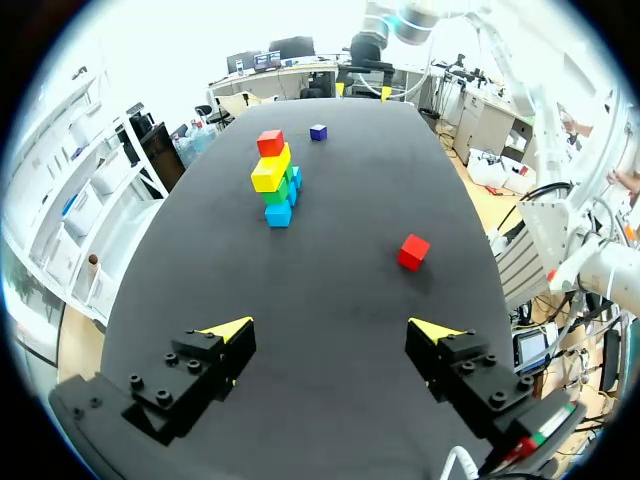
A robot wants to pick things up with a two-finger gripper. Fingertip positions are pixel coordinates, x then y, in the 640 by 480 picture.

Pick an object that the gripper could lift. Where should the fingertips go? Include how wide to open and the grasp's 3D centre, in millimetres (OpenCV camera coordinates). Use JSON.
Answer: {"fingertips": [[395, 246], [427, 265]], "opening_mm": 51, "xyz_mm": [111, 15, 270]}

